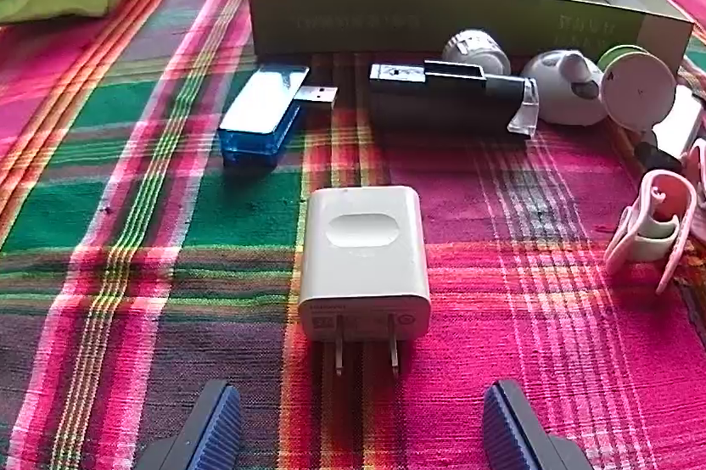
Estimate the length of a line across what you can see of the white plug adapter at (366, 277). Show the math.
Real size ≈ 3.1 cm
Opposite edges: (300, 277), (428, 277)
Apparent size = 428 − 300 = 128 px
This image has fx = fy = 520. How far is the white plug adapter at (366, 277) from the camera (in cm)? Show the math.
Distance = focal length × real size / apparent size = 520 × 3.1 / 128 = 12.6 cm
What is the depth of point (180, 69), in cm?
24.1
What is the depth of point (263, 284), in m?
0.151
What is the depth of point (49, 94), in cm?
23.4
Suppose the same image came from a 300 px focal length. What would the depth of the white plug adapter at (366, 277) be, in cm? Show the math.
Distance = focal length × real size / apparent size = 300 × 3.1 / 128 = 7.3 cm
